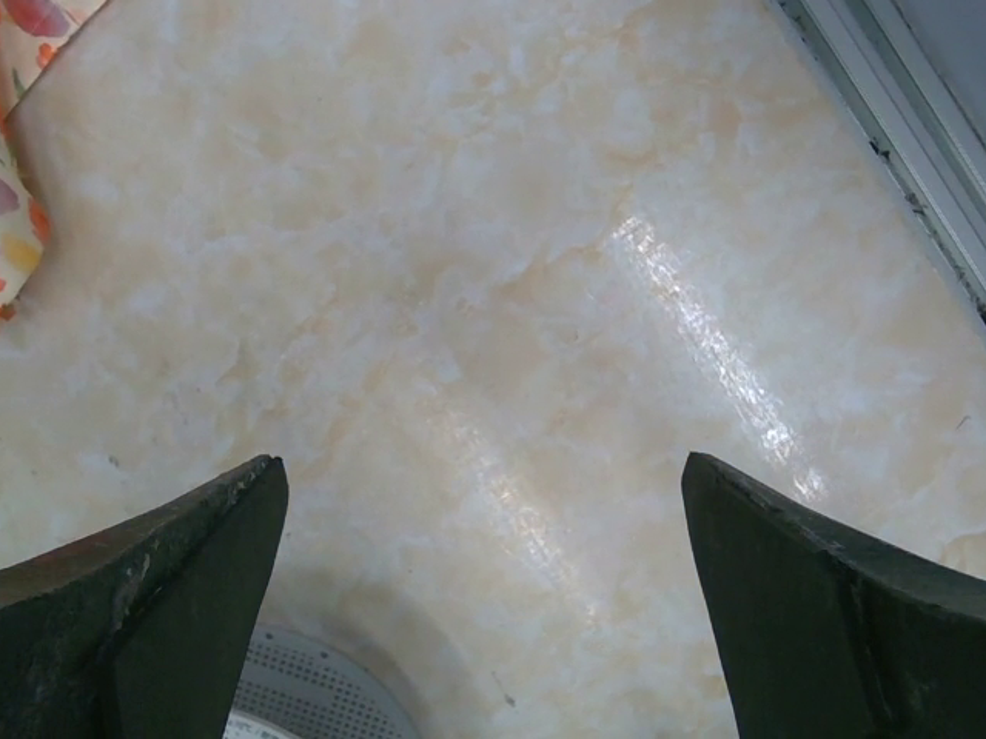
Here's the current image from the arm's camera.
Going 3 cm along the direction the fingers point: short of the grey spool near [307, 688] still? No
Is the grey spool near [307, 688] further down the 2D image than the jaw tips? Yes
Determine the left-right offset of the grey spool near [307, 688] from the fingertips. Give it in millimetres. Left 97 mm
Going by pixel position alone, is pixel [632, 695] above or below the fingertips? Below
